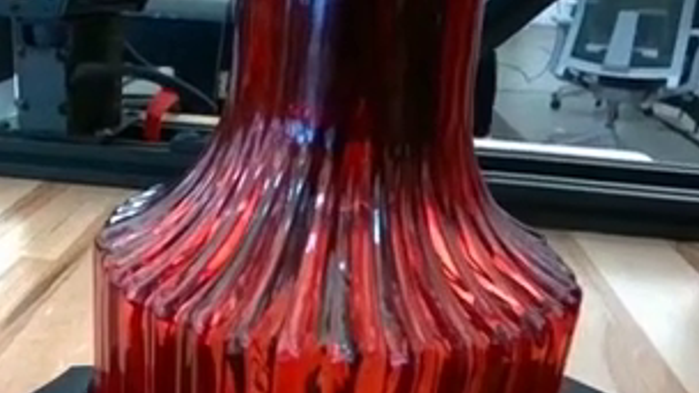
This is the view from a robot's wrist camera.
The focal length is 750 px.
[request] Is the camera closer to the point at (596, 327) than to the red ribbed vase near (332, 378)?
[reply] no
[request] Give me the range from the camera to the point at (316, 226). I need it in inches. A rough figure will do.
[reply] 3 inches
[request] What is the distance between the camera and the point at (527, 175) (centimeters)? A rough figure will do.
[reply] 40 centimeters
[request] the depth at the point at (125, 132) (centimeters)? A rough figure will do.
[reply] 40 centimeters
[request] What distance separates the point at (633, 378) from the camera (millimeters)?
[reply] 246 millimeters
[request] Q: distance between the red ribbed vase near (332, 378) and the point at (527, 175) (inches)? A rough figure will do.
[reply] 14 inches
